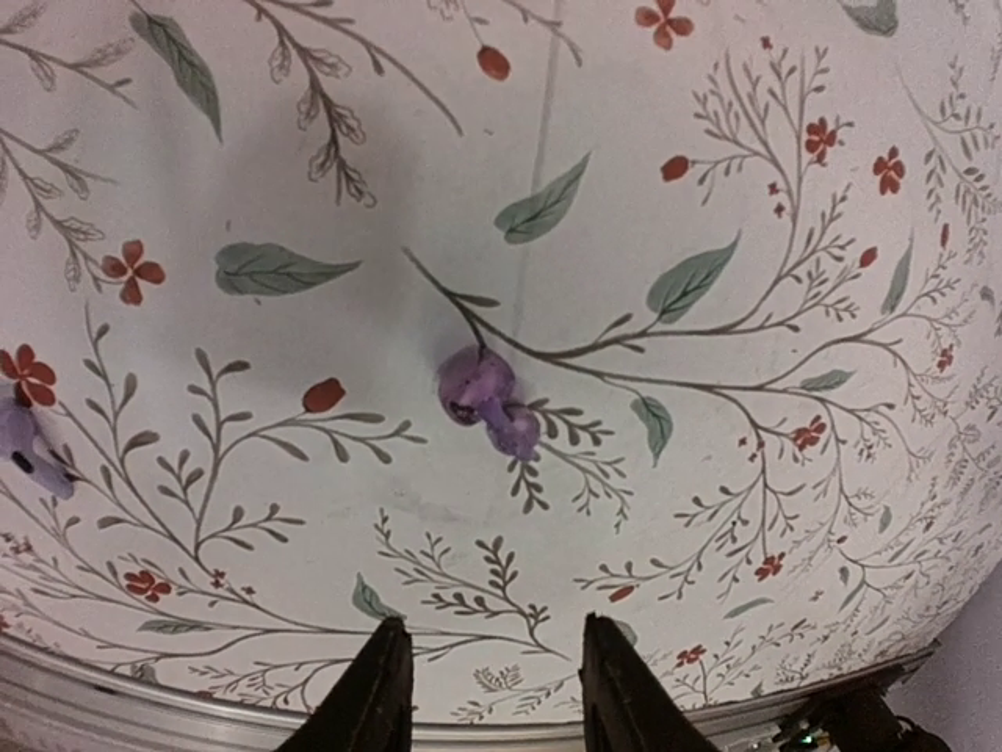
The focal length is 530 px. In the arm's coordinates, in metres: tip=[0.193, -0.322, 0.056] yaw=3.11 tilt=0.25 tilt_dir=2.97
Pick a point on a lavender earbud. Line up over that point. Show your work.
Lavender earbud: pixel (57, 478)
Spot straight below the gripper: (449, 471)
Error right in the picture: about -0.111 m
Error up in the picture: about 0.012 m
Picture right, in the arm's axes = (cos(yaw), sin(yaw)) = (cos(3.11), sin(3.11)) = (-1.000, 0.032)
Picture up, in the arm's axes = (-sin(yaw), cos(yaw)) = (-0.032, -1.000)
Move = error right * picture right + error up * picture up = -0.111 * (-1.000, 0.032) + 0.012 * (-0.032, -1.000) = (0.111, -0.016) m
Goal = tip + move = (0.193, -0.322) + (0.111, -0.016) = (0.304, -0.338) m
Distance to move = sqrt(0.111^2 + (-0.016)^2) = 0.112 m
Lined up before the move (within 0.02 m)? 0.112 >= 0.02, so no
